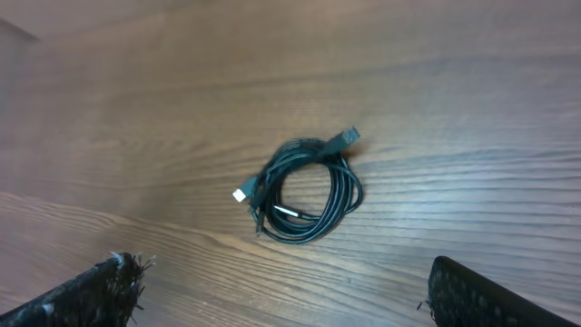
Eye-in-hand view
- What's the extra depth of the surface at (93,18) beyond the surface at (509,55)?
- about 32.1 centimeters
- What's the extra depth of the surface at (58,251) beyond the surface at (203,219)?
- about 10.8 centimeters
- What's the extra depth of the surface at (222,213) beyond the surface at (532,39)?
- about 9.6 centimeters
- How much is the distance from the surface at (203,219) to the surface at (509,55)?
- about 38.9 centimeters
